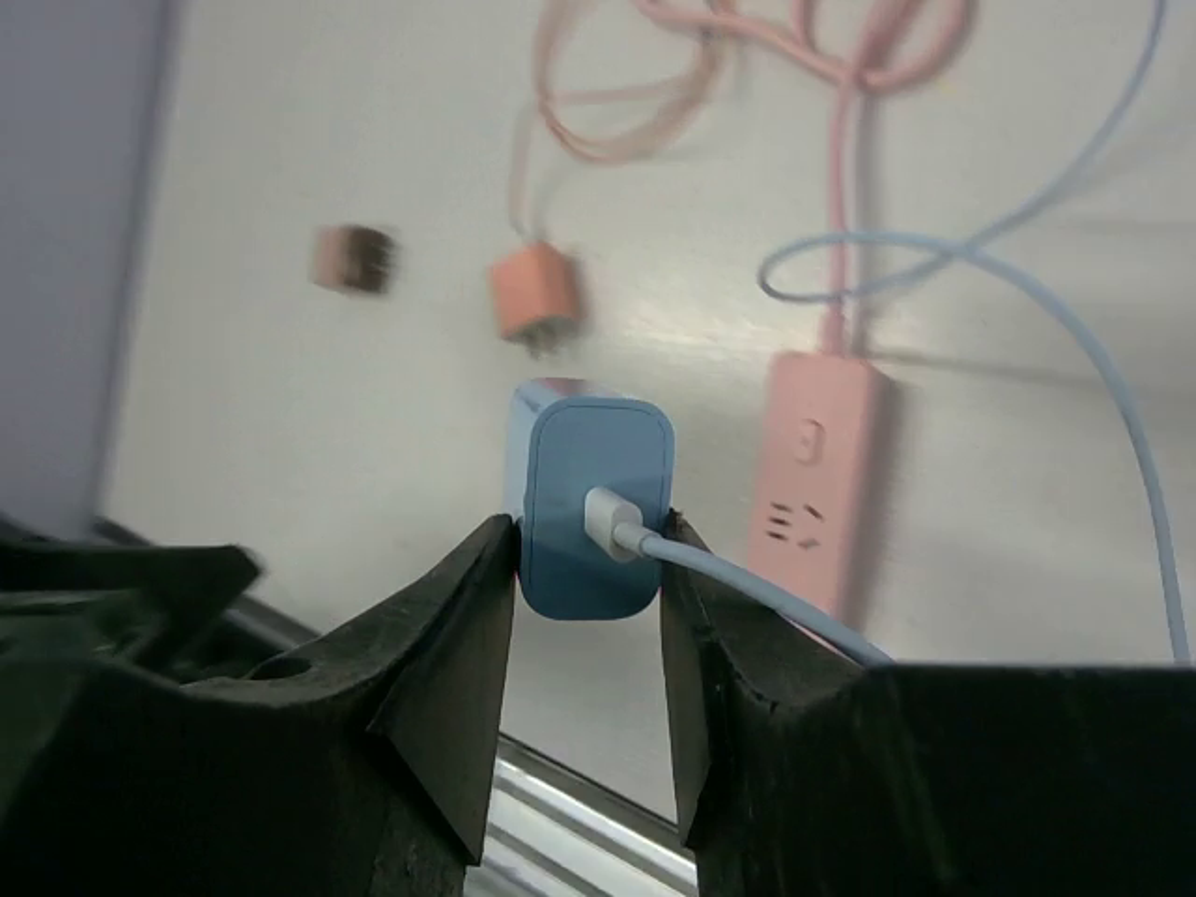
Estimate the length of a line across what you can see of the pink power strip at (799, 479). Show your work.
Physical size ~ 4.6 cm
Endpoints: (758, 472), (863, 491)
Apparent size = sqrt((863 - 758)**2 + (491 - 472)**2) = 107 px
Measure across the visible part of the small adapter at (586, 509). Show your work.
Physical size ~ 4.3 cm
Endpoints: (579, 619), (594, 389)
Apparent size = sqrt((594 - 579)**2 + (619 - 389)**2) = 230 px
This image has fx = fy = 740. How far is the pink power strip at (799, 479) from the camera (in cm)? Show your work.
Distance = focal length * physical size / apparent size = 740 * 4.6 / 107 = 31.8 cm
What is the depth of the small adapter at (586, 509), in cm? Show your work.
Distance = focal length * physical size / apparent size = 740 * 4.3 / 230 = 13.8 cm
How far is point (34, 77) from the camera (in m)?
0.580
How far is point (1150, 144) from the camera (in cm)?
28.7
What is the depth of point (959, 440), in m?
0.317
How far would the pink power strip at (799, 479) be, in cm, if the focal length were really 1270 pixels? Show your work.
Distance = focal length * physical size / apparent size = 1270 * 4.6 / 107 = 54.6 cm
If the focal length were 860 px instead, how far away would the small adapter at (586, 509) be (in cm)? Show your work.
Distance = focal length * physical size / apparent size = 860 * 4.3 / 230 = 16.1 cm
